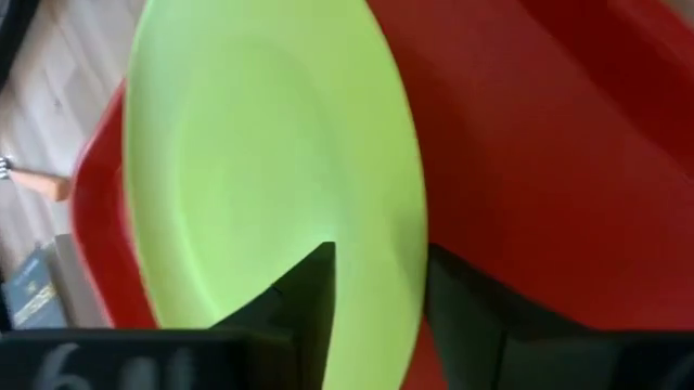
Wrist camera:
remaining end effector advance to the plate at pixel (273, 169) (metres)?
0.047

